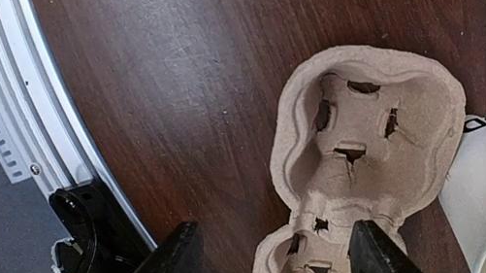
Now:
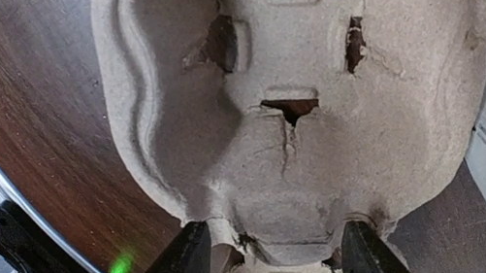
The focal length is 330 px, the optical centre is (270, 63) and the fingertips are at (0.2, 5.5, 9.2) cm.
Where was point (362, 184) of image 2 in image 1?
[388, 197]
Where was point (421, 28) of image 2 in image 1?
[428, 123]
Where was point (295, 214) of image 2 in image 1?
[356, 210]
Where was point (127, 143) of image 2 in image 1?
[281, 167]
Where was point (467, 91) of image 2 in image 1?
[446, 155]
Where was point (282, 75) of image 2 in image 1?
[349, 135]
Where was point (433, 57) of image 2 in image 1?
[432, 138]
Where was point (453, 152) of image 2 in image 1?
[436, 184]
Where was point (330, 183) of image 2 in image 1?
[373, 195]
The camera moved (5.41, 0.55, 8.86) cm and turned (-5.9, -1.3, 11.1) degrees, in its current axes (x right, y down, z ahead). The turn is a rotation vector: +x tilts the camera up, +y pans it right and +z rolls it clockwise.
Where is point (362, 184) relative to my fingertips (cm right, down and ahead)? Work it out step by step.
Match in image 1: (388, 197)
Lens distortion: too large to triangulate
Depth ≈ 9.2 cm
Right of the camera ≈ 2.7 cm
Down from the camera ≈ 3.6 cm
Offset = (right, down, depth) - fingertips = (2.7, 3.6, 9.2) - (0.2, 5.5, 9.2) = (2.5, -1.9, 0.0) cm
Between the fingers? maybe
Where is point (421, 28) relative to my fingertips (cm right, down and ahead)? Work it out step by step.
Match in image 1: (428, 123)
Lens distortion: too large to triangulate
Depth ≈ 8.3 cm
Right of the camera ≈ 4.1 cm
Down from the camera ≈ -1.0 cm
Offset = (right, down, depth) - fingertips = (4.1, -1.0, 8.3) - (0.2, 5.5, 9.2) = (3.9, -6.5, -0.9) cm
Between the fingers? no
